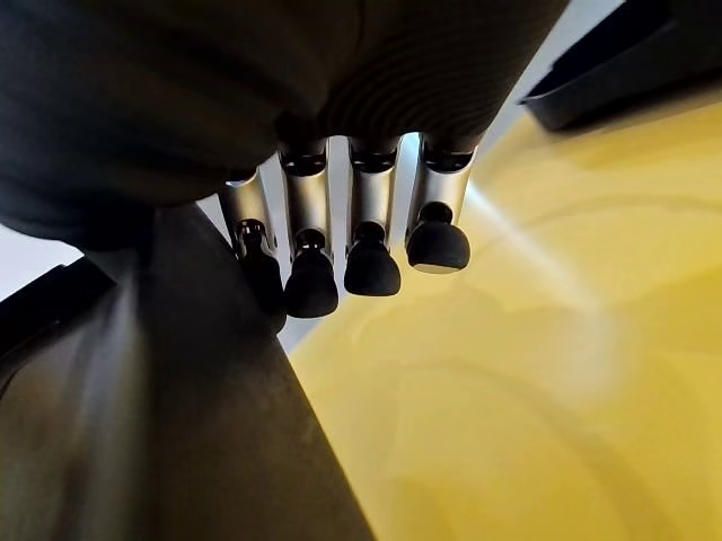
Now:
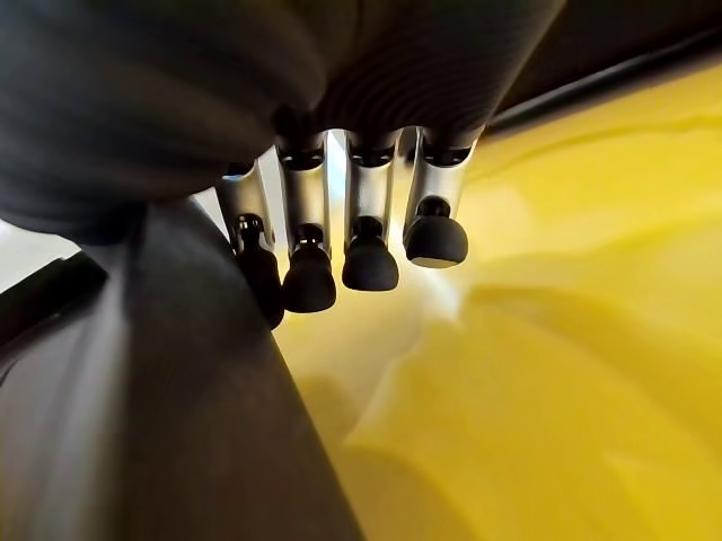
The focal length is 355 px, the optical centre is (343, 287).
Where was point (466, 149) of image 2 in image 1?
on the gripper
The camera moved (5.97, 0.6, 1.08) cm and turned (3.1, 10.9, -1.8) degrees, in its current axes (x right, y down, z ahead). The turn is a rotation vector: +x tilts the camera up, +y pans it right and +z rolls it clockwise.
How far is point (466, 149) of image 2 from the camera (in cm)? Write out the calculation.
Match in image 1: it moves with the camera, so can't triangulate
Depth: about 8.7 cm
